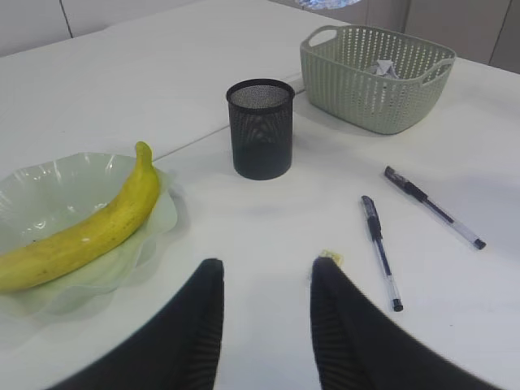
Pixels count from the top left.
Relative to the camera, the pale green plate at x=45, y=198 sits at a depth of 17.8 in.
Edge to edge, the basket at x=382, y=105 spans 8.3 in.
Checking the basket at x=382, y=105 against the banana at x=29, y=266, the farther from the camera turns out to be the basket.
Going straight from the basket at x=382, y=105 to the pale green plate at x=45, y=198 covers 17.1 in.
